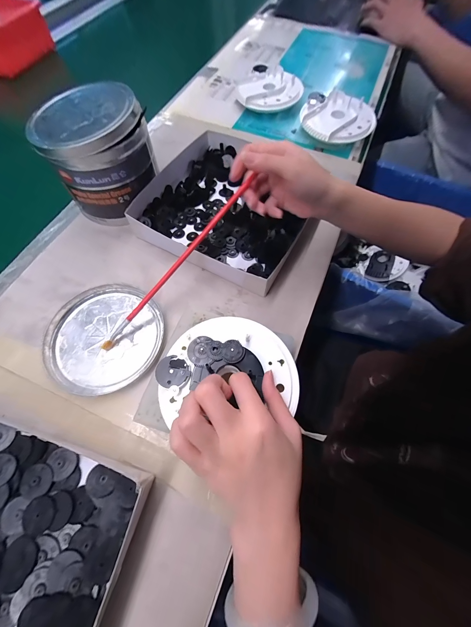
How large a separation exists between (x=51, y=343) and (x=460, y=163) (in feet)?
3.274

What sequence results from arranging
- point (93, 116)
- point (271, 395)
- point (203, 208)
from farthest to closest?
point (203, 208)
point (93, 116)
point (271, 395)

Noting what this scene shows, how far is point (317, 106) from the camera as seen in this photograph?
42.7 cm

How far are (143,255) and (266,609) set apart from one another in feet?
1.136

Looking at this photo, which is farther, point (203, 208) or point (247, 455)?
point (203, 208)

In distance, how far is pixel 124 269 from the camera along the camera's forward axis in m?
0.322

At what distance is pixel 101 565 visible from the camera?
19.8 centimetres

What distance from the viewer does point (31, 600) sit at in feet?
0.614

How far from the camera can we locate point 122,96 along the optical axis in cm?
28.4

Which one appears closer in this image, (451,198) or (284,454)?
(284,454)

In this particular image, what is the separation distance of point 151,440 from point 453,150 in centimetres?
94.6

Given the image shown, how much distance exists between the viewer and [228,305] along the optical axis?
30.4 centimetres

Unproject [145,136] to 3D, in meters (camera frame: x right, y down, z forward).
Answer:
(-0.110, -0.217, 0.302)

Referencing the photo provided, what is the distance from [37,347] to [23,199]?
22.78 inches

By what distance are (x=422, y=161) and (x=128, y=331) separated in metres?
0.963

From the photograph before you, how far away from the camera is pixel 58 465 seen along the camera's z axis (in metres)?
0.226

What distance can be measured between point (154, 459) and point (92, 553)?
7.7cm

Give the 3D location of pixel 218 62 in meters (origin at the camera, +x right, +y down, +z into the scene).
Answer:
(-0.047, -0.709, 0.695)

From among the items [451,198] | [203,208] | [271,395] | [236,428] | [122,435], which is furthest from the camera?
[451,198]

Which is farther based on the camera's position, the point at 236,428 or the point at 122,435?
the point at 122,435

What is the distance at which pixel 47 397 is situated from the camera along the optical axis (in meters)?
0.255

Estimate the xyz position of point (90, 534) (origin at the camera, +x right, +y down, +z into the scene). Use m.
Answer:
(-0.120, 0.183, 0.204)

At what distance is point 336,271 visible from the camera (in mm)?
529
